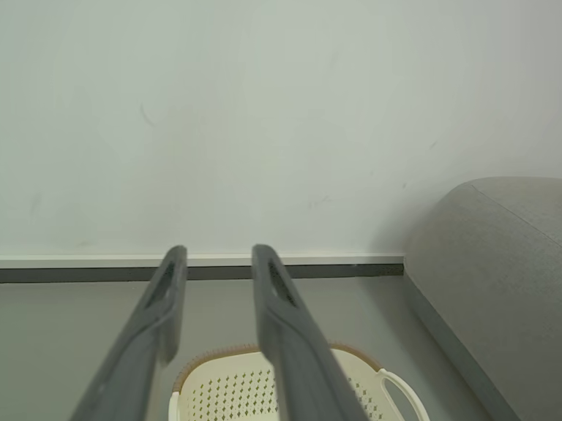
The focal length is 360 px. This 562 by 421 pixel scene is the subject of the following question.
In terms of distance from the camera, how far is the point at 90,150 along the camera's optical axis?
1.893 ft

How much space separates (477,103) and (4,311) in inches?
39.42

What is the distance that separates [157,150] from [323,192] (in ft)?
1.142

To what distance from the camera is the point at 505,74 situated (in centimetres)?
77.5

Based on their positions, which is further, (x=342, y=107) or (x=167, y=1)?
(x=342, y=107)

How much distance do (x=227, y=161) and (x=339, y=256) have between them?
14.53 inches

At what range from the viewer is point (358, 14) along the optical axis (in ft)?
2.072

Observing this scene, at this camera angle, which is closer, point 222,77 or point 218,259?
point 222,77

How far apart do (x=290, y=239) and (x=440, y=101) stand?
392 mm

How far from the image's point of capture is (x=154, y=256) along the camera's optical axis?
2.339 ft

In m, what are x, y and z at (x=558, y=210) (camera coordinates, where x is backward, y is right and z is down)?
(-0.617, 0.423, 0.002)

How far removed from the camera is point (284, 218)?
777 millimetres

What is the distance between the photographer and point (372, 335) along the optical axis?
76.2cm

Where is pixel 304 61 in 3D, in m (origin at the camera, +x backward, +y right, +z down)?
(-0.636, 0.037, -0.248)

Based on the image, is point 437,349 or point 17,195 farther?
point 437,349

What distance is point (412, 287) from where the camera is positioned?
773mm

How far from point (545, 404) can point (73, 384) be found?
685mm

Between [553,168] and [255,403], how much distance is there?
2.878 feet

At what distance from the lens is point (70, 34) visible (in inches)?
19.62

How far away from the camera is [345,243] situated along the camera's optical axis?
86.4 cm

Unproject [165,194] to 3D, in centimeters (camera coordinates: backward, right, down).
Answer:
(-66.2, -21.9, -3.1)
